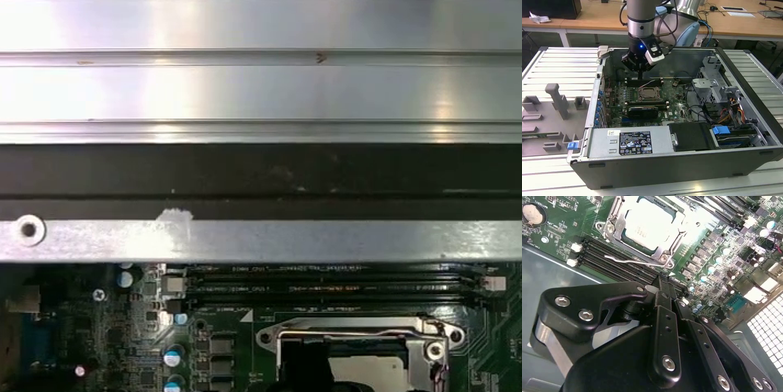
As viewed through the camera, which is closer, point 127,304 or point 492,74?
point 127,304

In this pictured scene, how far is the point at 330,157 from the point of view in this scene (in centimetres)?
6.7

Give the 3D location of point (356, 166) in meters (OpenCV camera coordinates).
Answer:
(0.015, -0.005, 0.067)

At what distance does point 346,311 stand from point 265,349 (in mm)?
44

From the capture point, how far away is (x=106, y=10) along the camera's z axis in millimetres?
249

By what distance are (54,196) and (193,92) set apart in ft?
0.634

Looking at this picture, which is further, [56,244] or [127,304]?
[127,304]

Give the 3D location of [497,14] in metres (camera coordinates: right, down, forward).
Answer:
(0.136, -0.105, 0.243)

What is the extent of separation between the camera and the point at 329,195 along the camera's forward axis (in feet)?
0.220

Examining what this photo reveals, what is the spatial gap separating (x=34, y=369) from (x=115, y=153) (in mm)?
187

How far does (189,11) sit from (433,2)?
0.140 m

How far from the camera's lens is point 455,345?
21.1 cm

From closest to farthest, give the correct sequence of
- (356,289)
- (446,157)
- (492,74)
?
(446,157), (356,289), (492,74)

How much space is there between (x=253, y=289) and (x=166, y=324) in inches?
1.84

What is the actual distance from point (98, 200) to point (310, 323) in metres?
0.165

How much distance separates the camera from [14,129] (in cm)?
25.4

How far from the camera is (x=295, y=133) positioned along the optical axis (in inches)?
9.93

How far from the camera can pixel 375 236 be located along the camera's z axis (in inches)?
2.64

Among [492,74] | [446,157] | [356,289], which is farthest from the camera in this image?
[492,74]

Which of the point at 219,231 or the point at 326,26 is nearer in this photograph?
the point at 219,231

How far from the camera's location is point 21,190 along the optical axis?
69mm

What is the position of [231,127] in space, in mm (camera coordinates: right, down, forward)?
(-17, -39, 254)

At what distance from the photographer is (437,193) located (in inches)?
2.64
